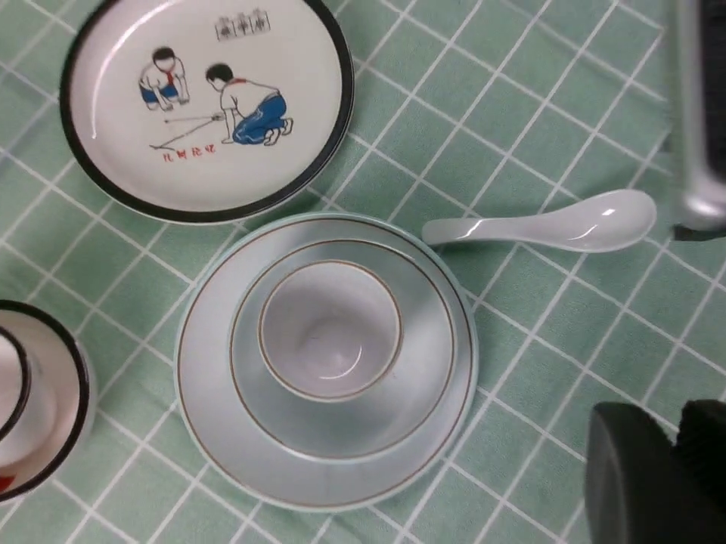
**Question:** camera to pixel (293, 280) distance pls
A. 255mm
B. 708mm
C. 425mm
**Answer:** C

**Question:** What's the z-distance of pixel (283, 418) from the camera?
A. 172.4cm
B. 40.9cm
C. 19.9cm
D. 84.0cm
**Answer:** B

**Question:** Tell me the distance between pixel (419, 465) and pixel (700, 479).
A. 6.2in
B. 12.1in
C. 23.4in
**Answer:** B

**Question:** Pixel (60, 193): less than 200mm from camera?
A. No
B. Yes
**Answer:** A

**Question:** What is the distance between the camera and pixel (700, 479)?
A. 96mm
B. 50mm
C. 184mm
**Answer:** A

